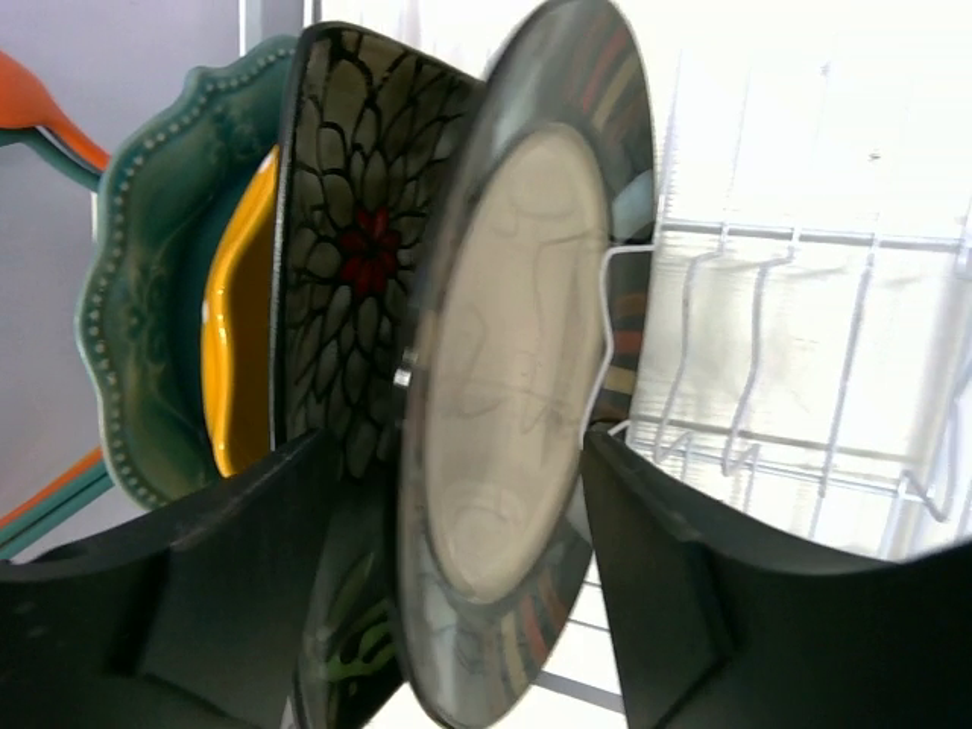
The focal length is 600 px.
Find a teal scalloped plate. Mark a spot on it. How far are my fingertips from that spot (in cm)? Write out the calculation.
Where the fingertips would meet: pixel (457, 441), depth ≈ 14.9 cm
Teal scalloped plate: pixel (173, 183), depth ≈ 17.2 cm
Ahead = object depth - fingertip depth = 17.2 - 14.9 = 2.3 cm
Right of the fingertips ≈ -8.4 cm
Down from the fingertips ≈ -7.3 cm
Distance = √(ahead² + right² + down²) = √(2.3² + (-8.4)² + (-7.3)²) = 11.4 cm
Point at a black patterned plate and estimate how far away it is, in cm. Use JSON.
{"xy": [494, 395], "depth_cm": 16.5}
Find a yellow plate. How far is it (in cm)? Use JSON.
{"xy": [237, 287], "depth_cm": 15.8}
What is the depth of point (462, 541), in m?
0.162
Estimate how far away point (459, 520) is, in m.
0.159
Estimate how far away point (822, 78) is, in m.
0.260
